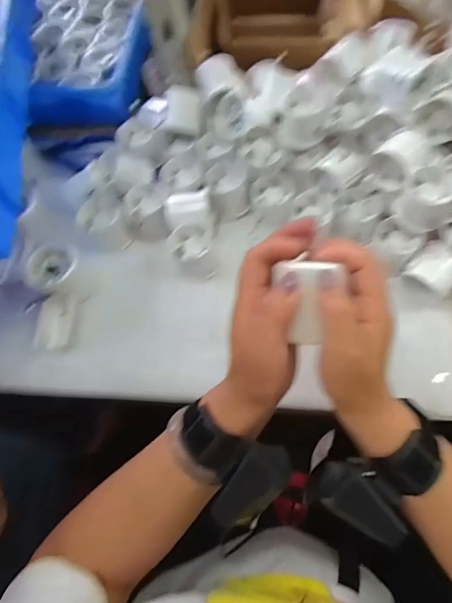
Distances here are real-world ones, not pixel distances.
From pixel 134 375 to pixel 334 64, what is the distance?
496 mm

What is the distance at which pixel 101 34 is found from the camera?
617mm

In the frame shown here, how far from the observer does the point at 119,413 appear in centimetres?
72.0

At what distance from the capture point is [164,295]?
0.531 m

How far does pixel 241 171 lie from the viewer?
491 mm

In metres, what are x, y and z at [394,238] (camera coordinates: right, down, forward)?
(0.200, -0.076, 0.422)

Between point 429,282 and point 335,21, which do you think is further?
point 335,21

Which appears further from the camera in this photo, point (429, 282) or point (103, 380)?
point (103, 380)

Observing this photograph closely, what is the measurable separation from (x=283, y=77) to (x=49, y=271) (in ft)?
1.282

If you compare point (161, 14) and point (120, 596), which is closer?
point (120, 596)

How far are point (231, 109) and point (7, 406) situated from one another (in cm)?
48.3

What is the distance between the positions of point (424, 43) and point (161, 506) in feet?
2.222

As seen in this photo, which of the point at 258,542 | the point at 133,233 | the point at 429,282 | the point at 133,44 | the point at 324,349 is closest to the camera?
the point at 324,349

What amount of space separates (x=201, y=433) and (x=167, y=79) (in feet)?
1.521

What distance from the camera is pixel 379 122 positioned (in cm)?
42.6

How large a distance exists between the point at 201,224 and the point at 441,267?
28.2 cm

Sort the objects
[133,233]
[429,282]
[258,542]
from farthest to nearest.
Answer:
[133,233]
[258,542]
[429,282]

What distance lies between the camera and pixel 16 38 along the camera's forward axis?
494mm

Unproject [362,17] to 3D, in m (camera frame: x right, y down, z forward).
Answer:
(0.261, -0.543, 0.666)

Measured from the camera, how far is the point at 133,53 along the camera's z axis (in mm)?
571

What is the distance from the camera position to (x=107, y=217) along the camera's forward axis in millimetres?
472

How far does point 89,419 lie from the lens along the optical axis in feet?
2.184

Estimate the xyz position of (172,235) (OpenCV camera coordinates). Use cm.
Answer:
(-6.1, -7.9, 45.0)
